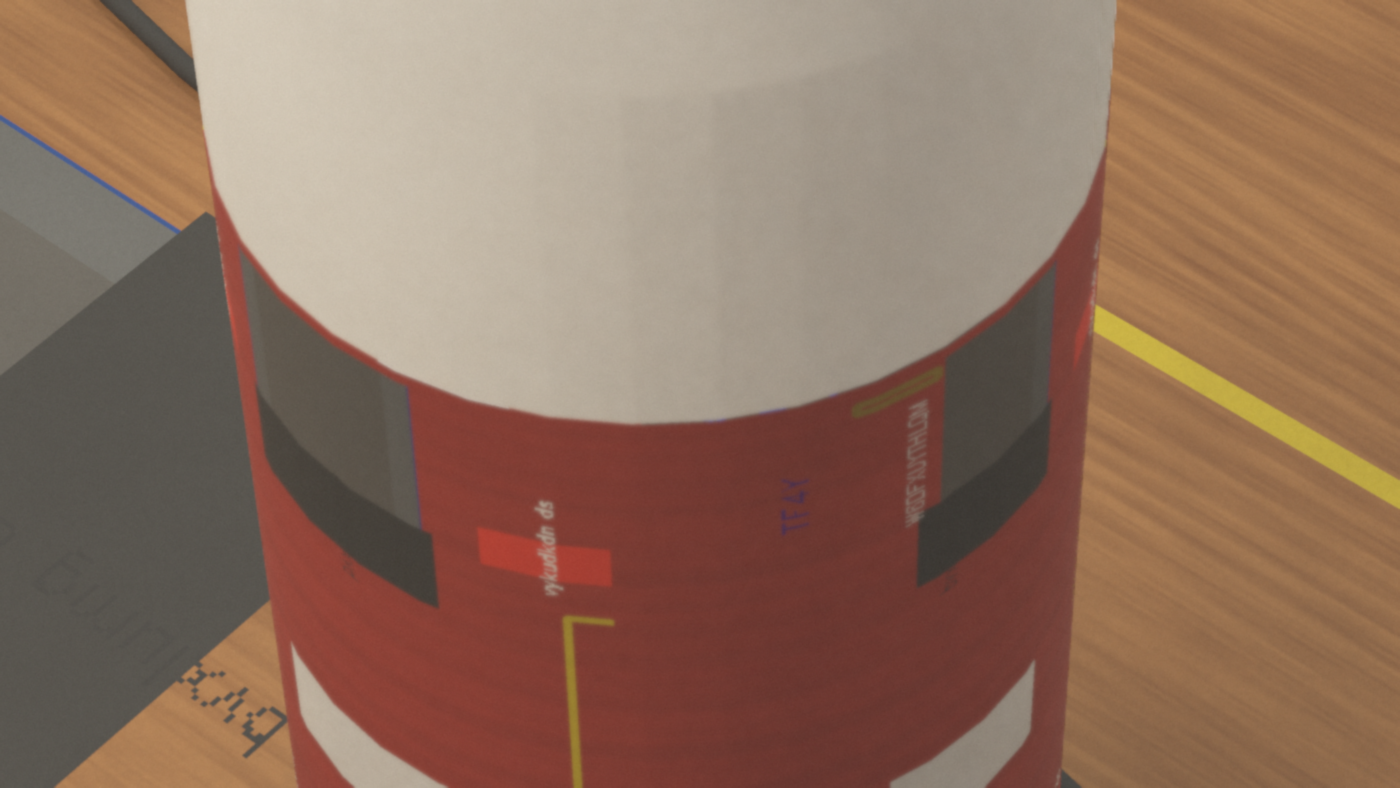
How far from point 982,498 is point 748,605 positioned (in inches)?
0.88

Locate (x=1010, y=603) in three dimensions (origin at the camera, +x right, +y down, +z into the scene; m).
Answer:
(0.027, 0.018, 0.387)

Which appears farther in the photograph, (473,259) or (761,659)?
(761,659)

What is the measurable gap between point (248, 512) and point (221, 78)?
0.643 feet

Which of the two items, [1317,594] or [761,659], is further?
[1317,594]

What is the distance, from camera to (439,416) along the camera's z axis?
352 millimetres

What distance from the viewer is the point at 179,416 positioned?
1.798 ft

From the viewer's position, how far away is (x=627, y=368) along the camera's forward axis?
1.121ft

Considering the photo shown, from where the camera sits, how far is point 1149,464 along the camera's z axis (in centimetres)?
54.0

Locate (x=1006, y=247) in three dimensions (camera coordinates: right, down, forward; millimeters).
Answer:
(24, -12, 349)

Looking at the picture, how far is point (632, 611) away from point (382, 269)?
4.0 centimetres

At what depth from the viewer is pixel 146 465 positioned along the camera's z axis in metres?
0.543

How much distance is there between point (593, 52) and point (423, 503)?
57 millimetres

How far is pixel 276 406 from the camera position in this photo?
37.2cm

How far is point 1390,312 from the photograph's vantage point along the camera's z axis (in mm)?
556

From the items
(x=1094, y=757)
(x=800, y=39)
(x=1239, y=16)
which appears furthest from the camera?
(x=1239, y=16)

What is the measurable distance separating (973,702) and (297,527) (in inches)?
2.43

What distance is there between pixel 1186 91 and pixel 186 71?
5.19 inches

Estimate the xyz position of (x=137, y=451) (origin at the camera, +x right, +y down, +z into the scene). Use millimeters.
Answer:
(-69, 7, 544)

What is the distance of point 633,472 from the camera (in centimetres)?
35.1

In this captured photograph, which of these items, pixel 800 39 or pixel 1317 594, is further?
pixel 1317 594

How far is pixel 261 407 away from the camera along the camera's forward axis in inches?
14.84

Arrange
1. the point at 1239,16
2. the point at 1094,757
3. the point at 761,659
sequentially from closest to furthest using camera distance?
the point at 761,659 → the point at 1094,757 → the point at 1239,16
